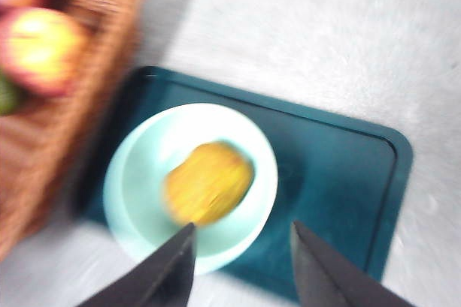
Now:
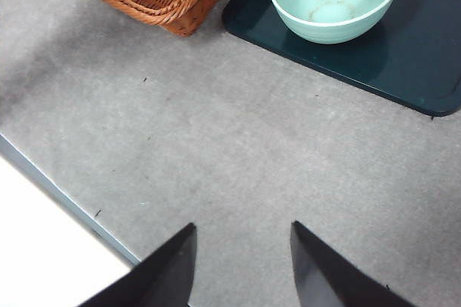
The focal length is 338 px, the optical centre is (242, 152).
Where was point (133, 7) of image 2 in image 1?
out of view
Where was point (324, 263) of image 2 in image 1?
on the gripper
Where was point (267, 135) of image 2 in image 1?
out of view
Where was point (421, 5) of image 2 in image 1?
[306, 169]
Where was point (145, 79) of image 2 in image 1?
out of view
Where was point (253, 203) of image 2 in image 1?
out of view
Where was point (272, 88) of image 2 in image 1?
hidden
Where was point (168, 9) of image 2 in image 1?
out of view
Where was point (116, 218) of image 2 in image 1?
out of view
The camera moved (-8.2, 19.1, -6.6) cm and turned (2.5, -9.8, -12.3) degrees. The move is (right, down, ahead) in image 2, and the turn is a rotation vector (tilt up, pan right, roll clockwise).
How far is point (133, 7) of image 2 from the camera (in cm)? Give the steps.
In image 1: out of view, so can't triangulate
Depth by eye ~ 35.1 cm
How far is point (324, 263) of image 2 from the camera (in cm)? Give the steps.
In image 1: it moves with the camera, so can't triangulate
Depth by eye ~ 9.0 cm
